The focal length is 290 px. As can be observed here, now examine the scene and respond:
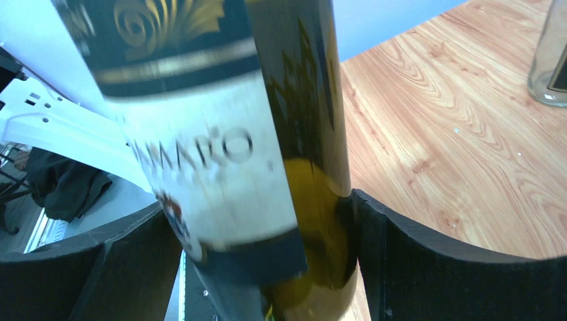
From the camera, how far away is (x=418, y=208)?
1.278ft

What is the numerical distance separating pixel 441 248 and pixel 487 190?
37.1 centimetres

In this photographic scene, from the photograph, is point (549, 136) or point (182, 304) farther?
point (182, 304)

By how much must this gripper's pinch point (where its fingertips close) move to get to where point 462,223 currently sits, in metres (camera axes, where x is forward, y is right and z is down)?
(0.209, 0.234, 0.061)

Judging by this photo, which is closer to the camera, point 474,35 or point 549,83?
point 549,83

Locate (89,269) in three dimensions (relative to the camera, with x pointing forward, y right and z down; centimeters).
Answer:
(7.1, -4.7, 2.7)

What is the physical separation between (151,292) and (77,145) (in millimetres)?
311

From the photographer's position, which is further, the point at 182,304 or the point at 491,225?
the point at 182,304

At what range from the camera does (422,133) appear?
0.455m

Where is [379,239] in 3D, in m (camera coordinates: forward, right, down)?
(0.104, 0.036, 0.029)

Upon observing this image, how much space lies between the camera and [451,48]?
53.4 cm

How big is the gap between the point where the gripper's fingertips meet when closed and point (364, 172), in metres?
0.336

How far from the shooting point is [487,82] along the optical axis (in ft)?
1.510

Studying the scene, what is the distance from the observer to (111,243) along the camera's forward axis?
8.0 cm

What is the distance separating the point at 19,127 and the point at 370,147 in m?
0.462

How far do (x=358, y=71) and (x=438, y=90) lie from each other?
0.550 feet

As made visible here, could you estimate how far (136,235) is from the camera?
9.3 cm

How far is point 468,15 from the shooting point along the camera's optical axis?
1.855 ft

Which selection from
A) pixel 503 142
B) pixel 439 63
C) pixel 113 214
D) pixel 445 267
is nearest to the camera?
pixel 445 267

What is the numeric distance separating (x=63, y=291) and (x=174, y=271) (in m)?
0.068

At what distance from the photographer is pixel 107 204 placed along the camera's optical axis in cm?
67.4

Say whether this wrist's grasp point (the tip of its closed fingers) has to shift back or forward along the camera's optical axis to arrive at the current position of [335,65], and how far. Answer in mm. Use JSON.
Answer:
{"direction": "back", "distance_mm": 57}

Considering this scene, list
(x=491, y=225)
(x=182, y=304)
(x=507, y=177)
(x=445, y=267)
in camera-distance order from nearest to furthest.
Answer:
(x=445, y=267)
(x=491, y=225)
(x=507, y=177)
(x=182, y=304)

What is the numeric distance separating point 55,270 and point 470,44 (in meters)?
0.651

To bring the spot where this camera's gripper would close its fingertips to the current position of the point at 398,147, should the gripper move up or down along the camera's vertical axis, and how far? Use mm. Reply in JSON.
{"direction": "up", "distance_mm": 38}

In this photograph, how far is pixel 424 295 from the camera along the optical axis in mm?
72

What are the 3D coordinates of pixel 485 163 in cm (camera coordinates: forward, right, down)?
(38.9, 28.0, 0.6)
